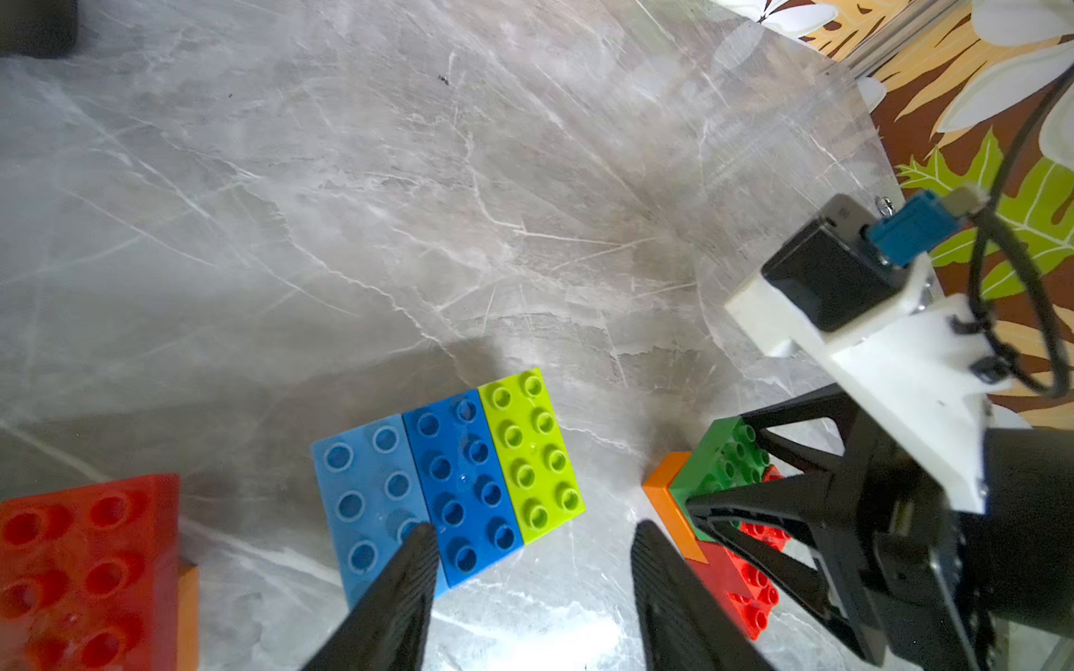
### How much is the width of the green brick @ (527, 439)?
3.0 cm.

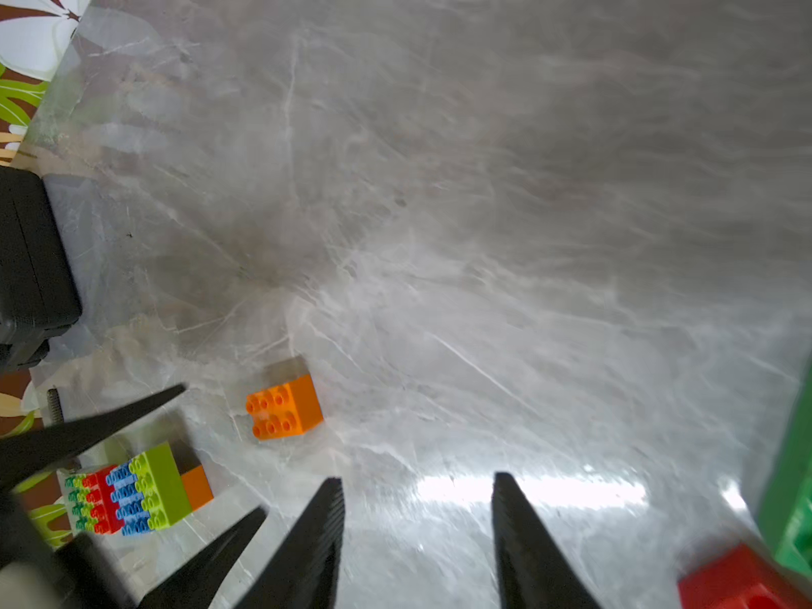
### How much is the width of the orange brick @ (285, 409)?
3.2 cm.

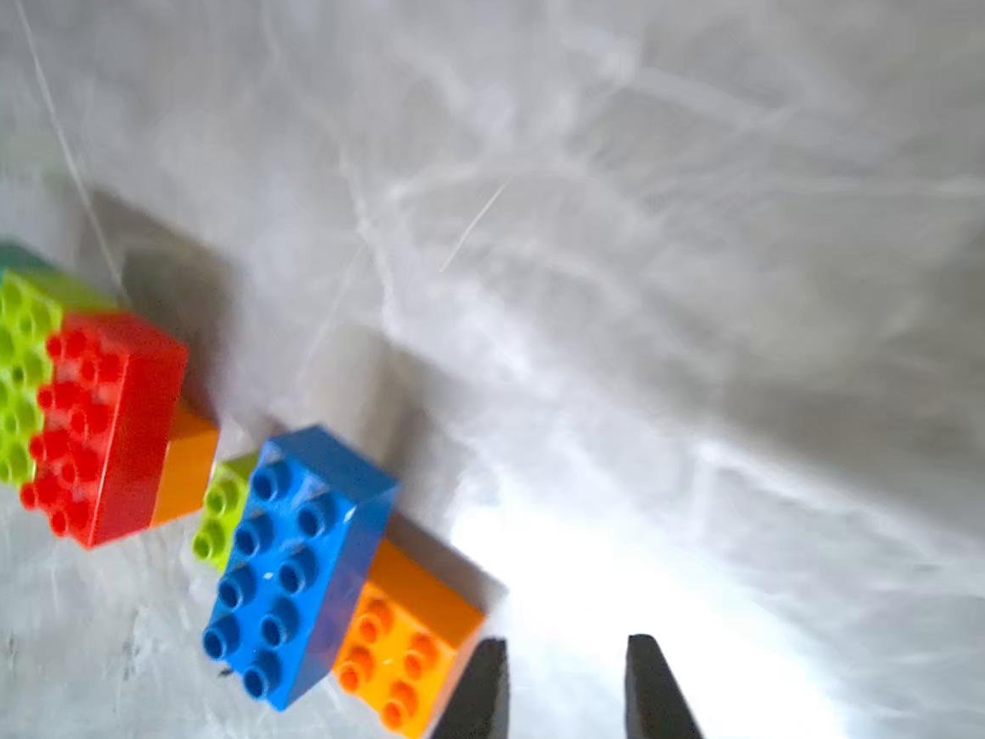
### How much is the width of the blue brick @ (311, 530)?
3.6 cm.

